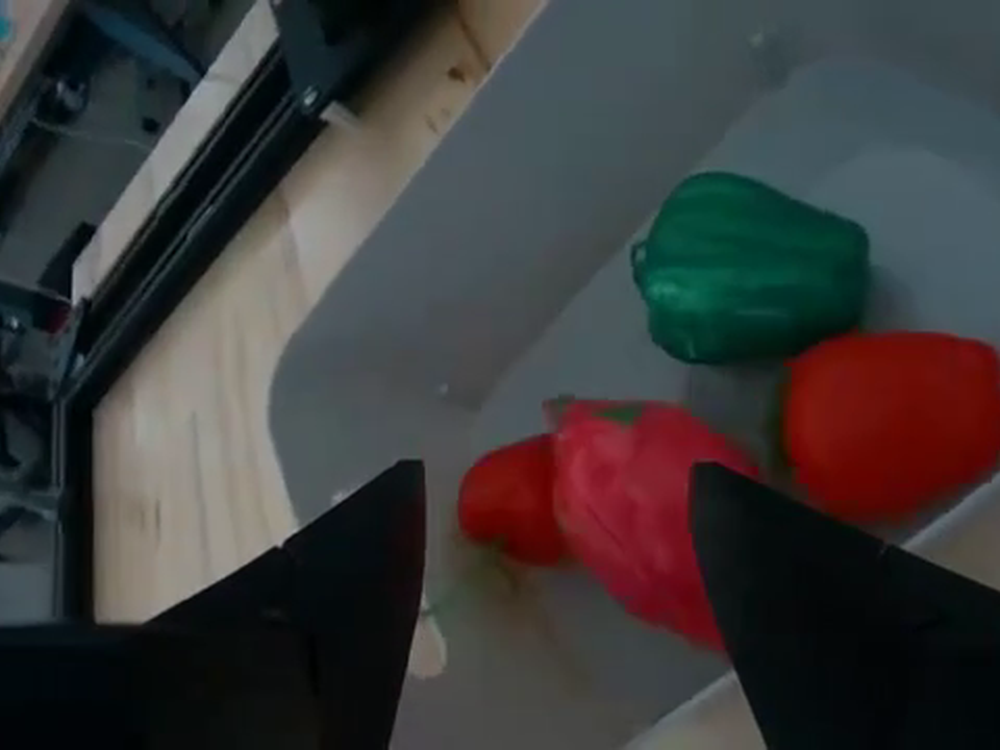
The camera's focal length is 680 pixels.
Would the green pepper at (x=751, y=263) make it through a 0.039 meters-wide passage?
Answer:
No
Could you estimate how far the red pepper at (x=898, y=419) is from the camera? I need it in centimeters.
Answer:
About 13.7 centimeters
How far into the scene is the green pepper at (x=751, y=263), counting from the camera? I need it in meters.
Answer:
About 0.163 meters
